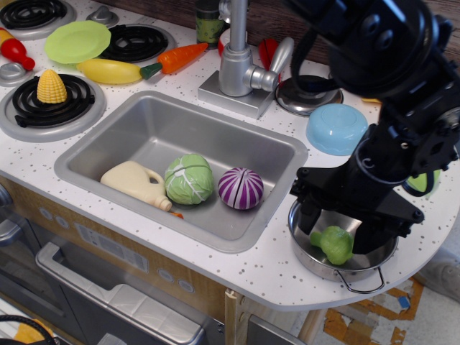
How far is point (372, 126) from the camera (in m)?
0.325
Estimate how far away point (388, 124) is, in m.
0.279
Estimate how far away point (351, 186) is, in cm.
32.2
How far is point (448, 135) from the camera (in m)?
0.253
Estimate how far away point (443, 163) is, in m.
0.286
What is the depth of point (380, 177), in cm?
29.5
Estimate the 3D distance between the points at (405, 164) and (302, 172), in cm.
8.2
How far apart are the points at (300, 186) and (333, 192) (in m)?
0.028
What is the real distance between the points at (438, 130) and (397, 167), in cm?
4.9
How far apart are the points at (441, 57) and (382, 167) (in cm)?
10.1
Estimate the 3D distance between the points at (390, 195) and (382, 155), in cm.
6.8
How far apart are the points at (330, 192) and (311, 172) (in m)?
0.022
